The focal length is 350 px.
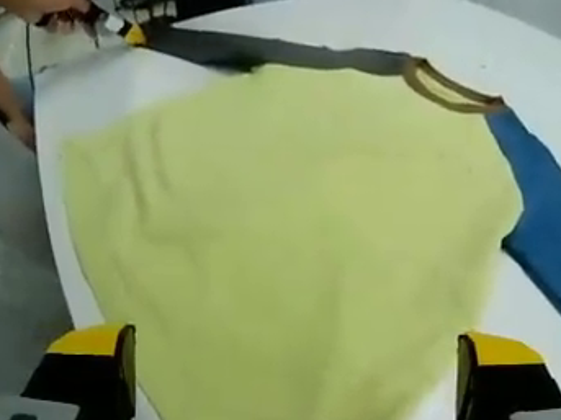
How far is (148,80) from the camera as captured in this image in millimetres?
400

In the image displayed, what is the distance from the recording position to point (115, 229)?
0.23 m

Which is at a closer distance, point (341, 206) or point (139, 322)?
point (139, 322)

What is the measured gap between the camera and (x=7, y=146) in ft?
0.90

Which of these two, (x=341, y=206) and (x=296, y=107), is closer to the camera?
(x=341, y=206)

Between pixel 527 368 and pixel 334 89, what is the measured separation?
34.4 centimetres

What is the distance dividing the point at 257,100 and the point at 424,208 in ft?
0.67

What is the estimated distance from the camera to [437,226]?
0.755 feet

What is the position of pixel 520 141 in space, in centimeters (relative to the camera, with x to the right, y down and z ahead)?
(25.1, -6.6, 29.4)

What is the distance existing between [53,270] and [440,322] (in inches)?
10.52

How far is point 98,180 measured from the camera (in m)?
0.27

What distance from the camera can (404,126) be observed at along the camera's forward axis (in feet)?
1.03

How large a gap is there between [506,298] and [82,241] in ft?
0.98

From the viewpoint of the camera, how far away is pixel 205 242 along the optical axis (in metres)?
0.23

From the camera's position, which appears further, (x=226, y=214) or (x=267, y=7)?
(x=267, y=7)

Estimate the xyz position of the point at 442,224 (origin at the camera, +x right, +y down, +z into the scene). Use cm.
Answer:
(11.6, 1.3, 23.1)

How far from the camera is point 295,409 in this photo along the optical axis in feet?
0.50

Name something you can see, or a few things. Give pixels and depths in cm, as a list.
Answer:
- grey sleeve (269,54): 44.0 cm
